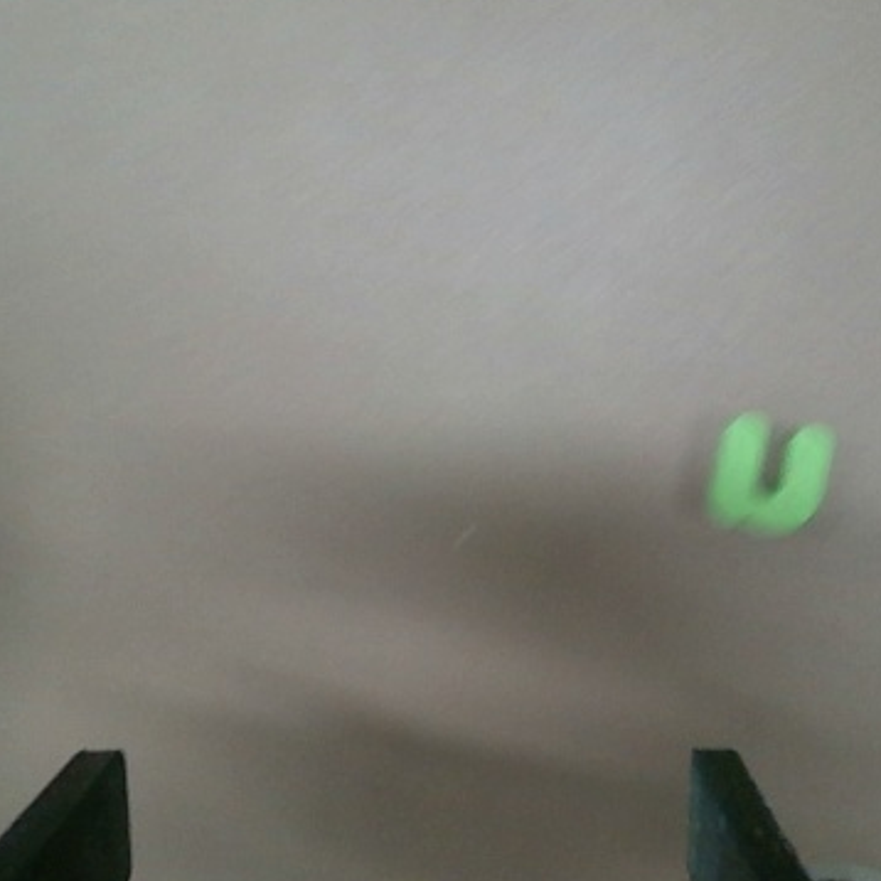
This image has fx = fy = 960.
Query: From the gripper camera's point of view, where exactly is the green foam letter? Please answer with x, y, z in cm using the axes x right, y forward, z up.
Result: [6.1, 21.6, -2.1]
